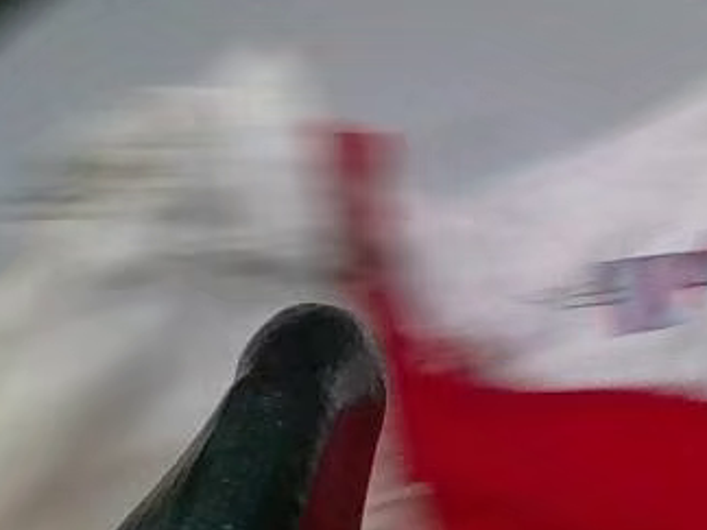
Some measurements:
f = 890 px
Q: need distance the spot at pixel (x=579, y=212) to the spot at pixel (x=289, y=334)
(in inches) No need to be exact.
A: 10
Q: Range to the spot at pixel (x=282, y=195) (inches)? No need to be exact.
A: 12
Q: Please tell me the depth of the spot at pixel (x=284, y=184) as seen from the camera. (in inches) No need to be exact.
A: 12
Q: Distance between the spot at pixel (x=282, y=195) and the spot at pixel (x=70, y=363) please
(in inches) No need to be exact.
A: 4
